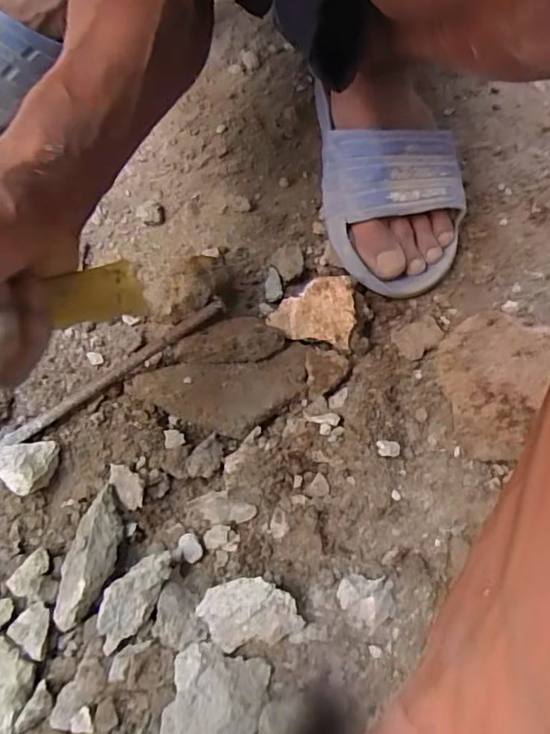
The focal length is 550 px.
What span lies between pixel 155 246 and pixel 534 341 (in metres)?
0.297

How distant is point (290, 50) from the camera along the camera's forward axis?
53.0 centimetres

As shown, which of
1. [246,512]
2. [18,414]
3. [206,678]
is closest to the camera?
[206,678]

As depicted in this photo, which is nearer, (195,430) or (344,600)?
(344,600)

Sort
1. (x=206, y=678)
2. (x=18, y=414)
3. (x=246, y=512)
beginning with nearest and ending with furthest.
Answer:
(x=206, y=678) → (x=246, y=512) → (x=18, y=414)

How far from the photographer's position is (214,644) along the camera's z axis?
33.5 cm

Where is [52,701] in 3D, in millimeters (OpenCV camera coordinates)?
(-115, 173, 316)

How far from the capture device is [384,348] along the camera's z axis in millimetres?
407

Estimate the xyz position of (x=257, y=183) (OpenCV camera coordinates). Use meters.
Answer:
(-0.015, -0.161, 0.469)

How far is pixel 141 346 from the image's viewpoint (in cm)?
41.6

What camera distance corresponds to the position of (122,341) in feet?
1.371

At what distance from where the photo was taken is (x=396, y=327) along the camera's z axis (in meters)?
0.411

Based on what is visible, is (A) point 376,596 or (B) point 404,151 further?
(B) point 404,151

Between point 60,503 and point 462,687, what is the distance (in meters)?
0.286

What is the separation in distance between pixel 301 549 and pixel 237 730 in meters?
0.095

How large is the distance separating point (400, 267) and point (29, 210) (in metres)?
0.285

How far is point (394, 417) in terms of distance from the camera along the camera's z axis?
0.378 metres

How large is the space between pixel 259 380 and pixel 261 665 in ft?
0.552

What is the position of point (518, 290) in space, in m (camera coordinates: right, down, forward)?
(0.194, -0.061, 0.421)

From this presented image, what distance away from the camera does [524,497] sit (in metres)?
0.195

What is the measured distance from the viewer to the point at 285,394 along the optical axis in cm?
38.1

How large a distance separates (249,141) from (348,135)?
107 millimetres

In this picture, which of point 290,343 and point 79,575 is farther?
point 290,343
